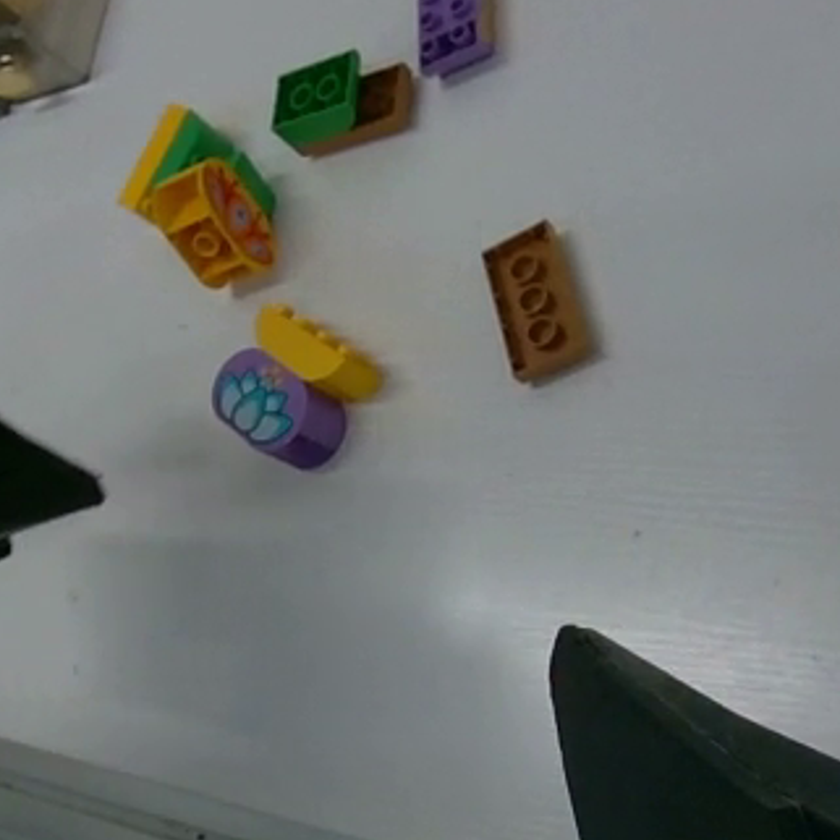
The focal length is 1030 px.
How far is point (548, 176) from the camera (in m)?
0.447
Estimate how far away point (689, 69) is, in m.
0.420
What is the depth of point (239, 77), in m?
0.589
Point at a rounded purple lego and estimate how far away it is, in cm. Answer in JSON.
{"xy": [286, 420], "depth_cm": 46.2}
